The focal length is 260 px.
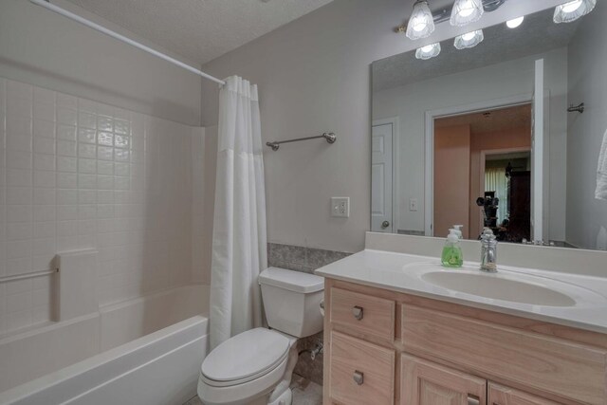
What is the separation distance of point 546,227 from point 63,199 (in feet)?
8.12

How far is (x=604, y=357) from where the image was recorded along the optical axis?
0.60m

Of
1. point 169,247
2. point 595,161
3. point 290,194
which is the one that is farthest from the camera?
point 169,247

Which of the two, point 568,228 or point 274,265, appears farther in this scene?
point 274,265

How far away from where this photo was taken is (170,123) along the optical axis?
7.02 feet

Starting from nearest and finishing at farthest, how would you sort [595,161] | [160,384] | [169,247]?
[595,161] < [160,384] < [169,247]

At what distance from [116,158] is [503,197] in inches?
89.5

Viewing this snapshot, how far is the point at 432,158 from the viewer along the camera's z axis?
131 centimetres

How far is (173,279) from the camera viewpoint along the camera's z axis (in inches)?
84.6

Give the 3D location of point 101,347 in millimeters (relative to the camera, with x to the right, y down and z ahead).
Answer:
(-1257, 905, 1648)

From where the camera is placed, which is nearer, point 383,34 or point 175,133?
point 383,34

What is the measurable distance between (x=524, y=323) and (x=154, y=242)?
86.3 inches

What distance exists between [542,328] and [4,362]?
2234 mm

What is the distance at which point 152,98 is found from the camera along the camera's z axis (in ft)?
6.68

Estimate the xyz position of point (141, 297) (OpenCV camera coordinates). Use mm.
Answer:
(-1179, 692, 1927)

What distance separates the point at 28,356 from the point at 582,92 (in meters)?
2.81

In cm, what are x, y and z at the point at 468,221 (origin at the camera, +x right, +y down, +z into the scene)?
(76, 9, 121)

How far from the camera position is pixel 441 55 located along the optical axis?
126 centimetres

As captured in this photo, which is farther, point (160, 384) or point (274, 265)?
point (274, 265)

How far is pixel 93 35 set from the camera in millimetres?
1714

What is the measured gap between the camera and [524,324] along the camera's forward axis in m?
0.68

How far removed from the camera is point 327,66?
1.58 metres

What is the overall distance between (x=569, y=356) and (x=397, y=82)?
1.24 meters
